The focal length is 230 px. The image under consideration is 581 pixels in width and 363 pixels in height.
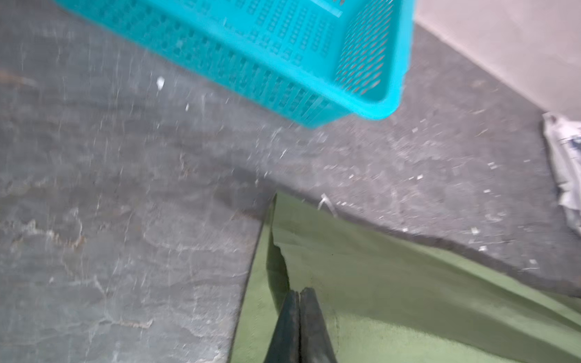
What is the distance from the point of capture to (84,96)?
217 millimetres

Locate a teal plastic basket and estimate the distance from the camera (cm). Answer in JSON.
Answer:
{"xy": [220, 55], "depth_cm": 19.9}

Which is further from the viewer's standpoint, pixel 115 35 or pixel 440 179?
pixel 440 179

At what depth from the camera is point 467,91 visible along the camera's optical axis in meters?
0.408

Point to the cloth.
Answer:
[436,318]

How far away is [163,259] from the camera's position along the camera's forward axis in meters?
0.203

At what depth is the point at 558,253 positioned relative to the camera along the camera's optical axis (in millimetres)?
368

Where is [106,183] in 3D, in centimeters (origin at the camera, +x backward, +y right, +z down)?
(-20.5, -15.6, 0.1)

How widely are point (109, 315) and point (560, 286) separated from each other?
1.911ft

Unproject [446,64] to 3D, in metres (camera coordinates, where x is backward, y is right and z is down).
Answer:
(-0.411, 0.288, -0.202)

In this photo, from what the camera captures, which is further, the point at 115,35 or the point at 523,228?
the point at 523,228

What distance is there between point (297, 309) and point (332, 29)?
13.96 inches

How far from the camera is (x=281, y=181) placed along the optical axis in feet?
0.828

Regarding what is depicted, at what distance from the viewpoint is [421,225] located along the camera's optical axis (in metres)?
0.295

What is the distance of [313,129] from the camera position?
28.1cm

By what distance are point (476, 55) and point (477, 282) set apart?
1.398ft

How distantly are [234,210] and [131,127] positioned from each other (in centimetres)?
11.9

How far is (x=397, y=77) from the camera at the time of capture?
19.4 cm

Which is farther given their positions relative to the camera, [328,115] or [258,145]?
[258,145]
